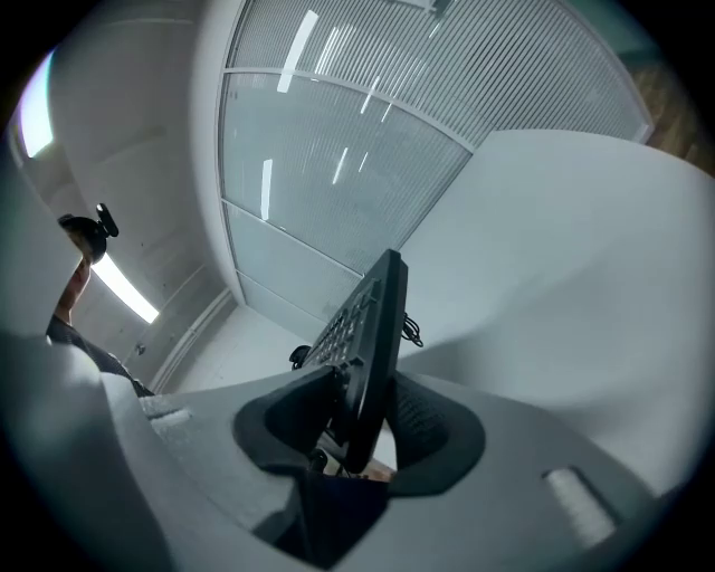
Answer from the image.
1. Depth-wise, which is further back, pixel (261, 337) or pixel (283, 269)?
pixel (261, 337)
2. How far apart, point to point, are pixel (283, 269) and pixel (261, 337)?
1.76 m
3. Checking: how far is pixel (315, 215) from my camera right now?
1.13 m
